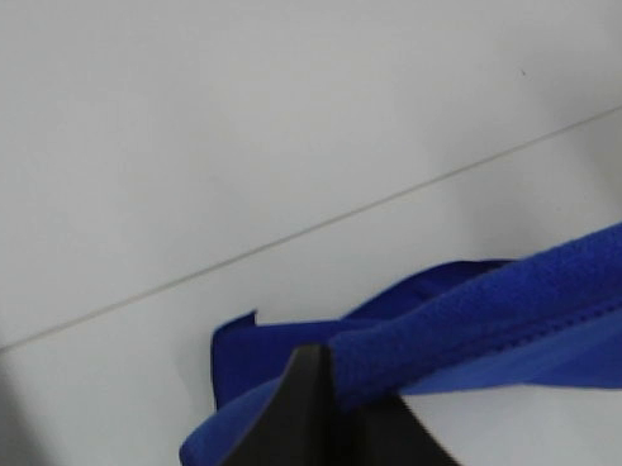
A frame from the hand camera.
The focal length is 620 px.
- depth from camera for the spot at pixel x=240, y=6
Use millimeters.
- approx. 822mm
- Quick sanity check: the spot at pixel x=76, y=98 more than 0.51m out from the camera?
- yes
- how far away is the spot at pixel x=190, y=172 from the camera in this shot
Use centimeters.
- approx. 69.0cm
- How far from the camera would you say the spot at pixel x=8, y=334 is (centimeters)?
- approx. 59.3cm
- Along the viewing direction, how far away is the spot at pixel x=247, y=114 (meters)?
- approx. 0.732m
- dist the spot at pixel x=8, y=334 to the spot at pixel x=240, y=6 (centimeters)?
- approx. 49.0cm
